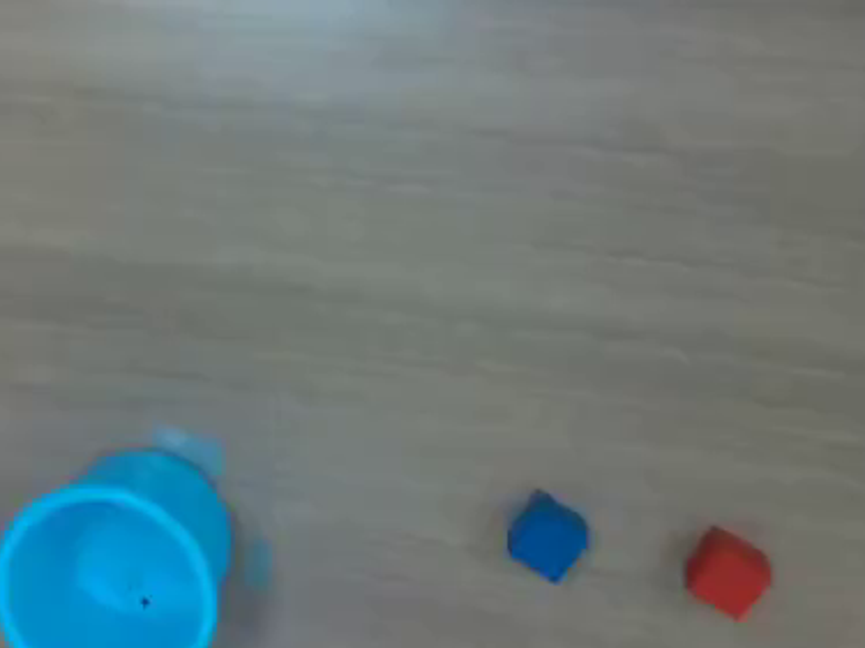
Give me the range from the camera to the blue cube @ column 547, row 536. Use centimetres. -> 60.7 centimetres
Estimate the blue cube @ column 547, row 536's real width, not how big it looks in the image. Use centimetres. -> 3.2 centimetres
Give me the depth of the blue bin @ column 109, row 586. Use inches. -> 26.6 inches
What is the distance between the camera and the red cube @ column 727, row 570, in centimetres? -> 59.5 centimetres
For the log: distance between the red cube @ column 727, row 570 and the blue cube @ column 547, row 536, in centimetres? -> 7.4 centimetres
